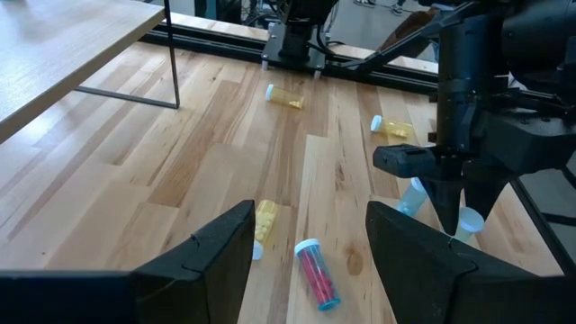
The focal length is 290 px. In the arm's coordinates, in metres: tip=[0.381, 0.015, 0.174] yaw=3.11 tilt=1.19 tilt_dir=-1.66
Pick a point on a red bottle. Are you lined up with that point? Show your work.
Red bottle: pixel (317, 272)
Going straight down, the gripper lands: below the picture
Offset right in the picture ~ 0.039 m
Offset up in the picture ~ 0.066 m
Picture right, in the arm's axes = (cos(yaw), sin(yaw)) = (cos(3.11), sin(3.11)) = (-1.000, 0.032)
Picture up, in the arm's axes = (-sin(yaw), cos(yaw)) = (-0.032, -1.000)
Move = offset right * picture right + offset up * picture up = 0.039 * (-1.000, 0.032) + 0.066 * (-0.032, -1.000) = (-0.041, -0.065) m
New position = tip + move = (0.381, 0.015) + (-0.041, -0.065) = (0.340, -0.050) m
Length of the move = sqrt((-0.041)**2 + (-0.065)**2) = 0.077 m
Lined up (within 0.02 m)? 0.077 >= 0.02, so no
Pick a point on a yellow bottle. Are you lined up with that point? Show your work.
Yellow bottle: pixel (265, 220)
Going straight down, the gripper lands: below the picture
Offset right in the picture ~ -0.013 m
Offset up in the picture ~ 0.130 m
Picture right, in the arm's axes = (cos(yaw), sin(yaw)) = (cos(3.11), sin(3.11)) = (-1.000, 0.032)
Picture up, in the arm's axes = (-sin(yaw), cos(yaw)) = (-0.032, -1.000)
Move = offset right * picture right + offset up * picture up = -0.013 * (-1.000, 0.032) + 0.130 * (-0.032, -1.000) = (0.009, -0.130) m
New position = tip + move = (0.381, 0.015) + (0.009, -0.130) = (0.390, -0.115) m
Length of the move = sqrt(0.009**2 + (-0.130)**2) = 0.130 m
Lined up (within 0.02 m)? 0.130 >= 0.02, so no
